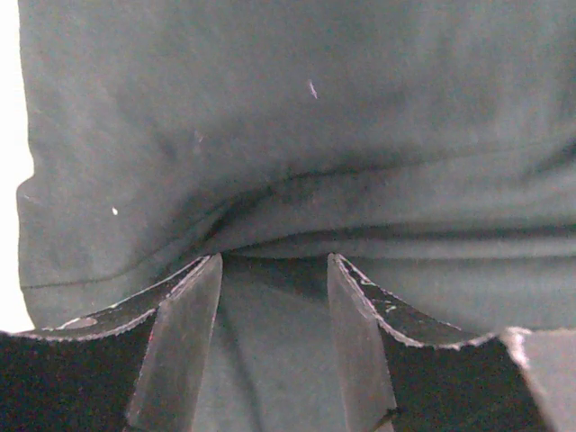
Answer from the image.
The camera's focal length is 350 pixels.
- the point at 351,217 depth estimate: 6 inches
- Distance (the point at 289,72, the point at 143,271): 4 inches
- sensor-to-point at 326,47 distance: 5 inches
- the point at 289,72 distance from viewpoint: 5 inches
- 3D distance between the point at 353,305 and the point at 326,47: 4 inches
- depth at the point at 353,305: 4 inches
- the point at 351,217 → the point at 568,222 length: 4 inches
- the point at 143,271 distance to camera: 6 inches
